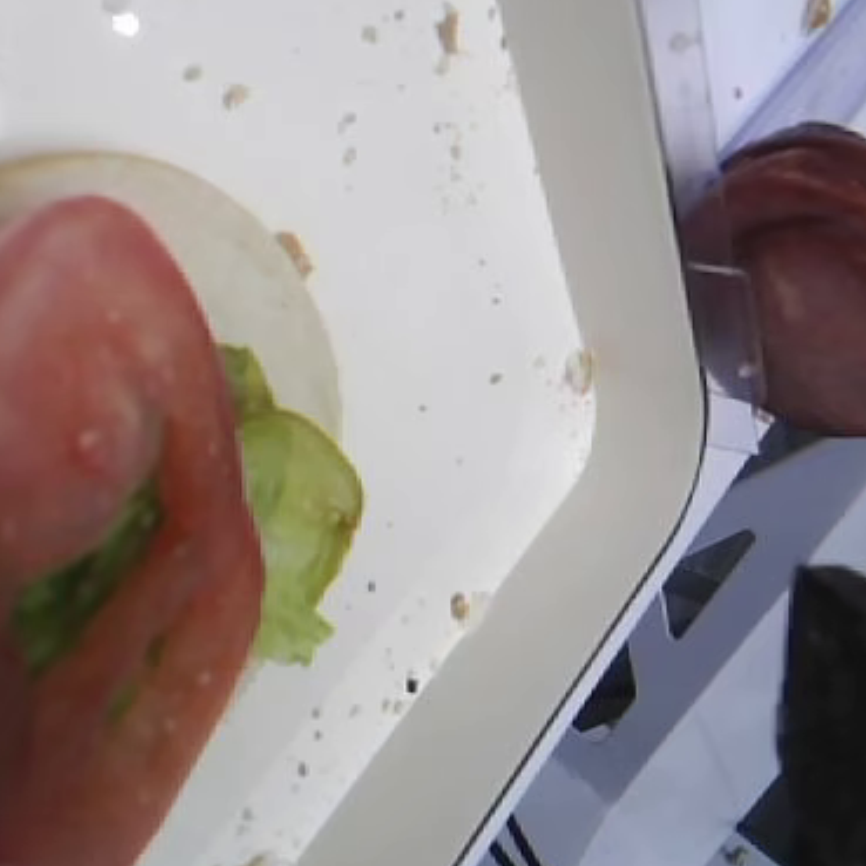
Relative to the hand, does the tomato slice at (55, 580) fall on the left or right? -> left
